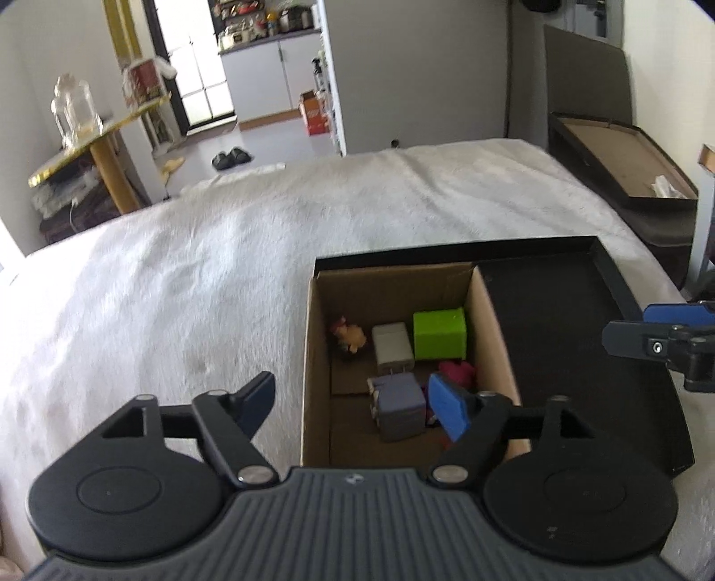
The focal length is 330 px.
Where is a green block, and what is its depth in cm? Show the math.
Pixel: (440, 331)
Edge pixels: (440, 310), (440, 359)
Size in the image = 359 - 310 = 49 px
True size ≈ 4.5 cm
Depth = focal length * true size / size in the image = 330 * 4.5 / 49 = 30.3 cm
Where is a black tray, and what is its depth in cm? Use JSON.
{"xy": [554, 291], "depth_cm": 36.3}
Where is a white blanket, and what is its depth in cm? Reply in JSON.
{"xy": [177, 299], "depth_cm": 44.8}
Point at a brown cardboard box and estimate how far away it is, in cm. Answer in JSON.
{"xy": [341, 436], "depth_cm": 27.7}
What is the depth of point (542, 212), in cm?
48.5
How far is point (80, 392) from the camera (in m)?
0.344
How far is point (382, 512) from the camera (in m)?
0.050
